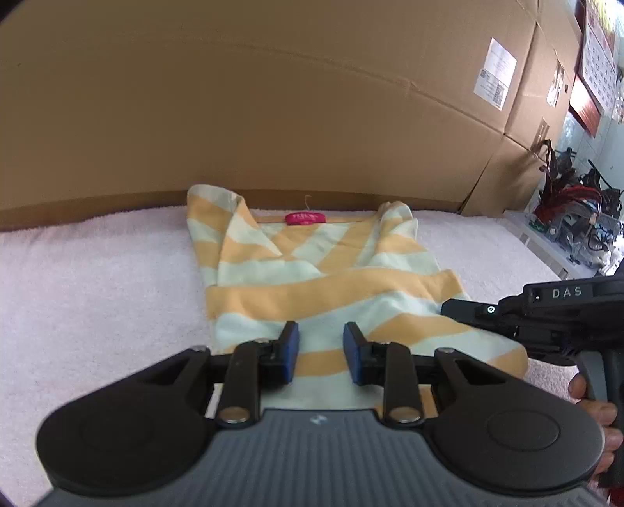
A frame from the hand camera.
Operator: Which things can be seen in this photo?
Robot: Striped garment, cardboard, pale cloth, black grippers, a hand, a cluttered pile of cables
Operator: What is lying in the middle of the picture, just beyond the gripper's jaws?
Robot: It is a striped piece of clothing lying on the pale cloth-covered surface.
Operator: i need the depth for the pink neck label at (305, 218)
Robot: Roughly 27.2 cm from the viewpoint.
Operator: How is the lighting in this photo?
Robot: The scene is lit well enough to see clearly, with brighter light at the upper right.
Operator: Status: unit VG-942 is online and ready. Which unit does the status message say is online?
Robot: VG-942
